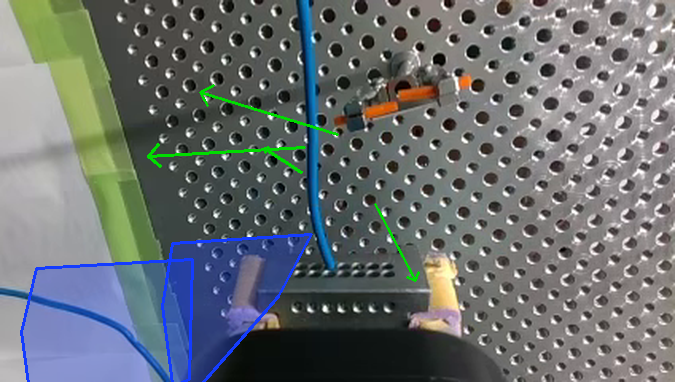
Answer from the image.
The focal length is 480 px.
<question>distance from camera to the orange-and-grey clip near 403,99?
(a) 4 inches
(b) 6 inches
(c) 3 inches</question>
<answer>b</answer>
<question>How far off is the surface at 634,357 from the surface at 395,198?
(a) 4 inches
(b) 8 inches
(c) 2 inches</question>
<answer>b</answer>
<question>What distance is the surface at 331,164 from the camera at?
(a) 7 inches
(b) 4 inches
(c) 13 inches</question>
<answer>c</answer>
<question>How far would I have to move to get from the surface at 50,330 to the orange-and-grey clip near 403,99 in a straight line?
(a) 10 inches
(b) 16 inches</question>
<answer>b</answer>
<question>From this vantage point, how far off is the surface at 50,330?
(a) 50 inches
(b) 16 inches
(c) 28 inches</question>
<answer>b</answer>
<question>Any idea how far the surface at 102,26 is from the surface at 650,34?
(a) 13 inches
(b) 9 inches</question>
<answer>a</answer>
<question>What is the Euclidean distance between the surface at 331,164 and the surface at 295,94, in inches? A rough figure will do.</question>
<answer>2 inches.</answer>
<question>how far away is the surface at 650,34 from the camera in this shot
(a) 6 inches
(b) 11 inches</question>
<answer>b</answer>
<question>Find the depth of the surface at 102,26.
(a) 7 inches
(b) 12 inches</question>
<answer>b</answer>
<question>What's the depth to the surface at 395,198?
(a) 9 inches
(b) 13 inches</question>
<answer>b</answer>
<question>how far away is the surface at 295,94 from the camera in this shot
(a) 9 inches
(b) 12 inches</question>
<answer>b</answer>
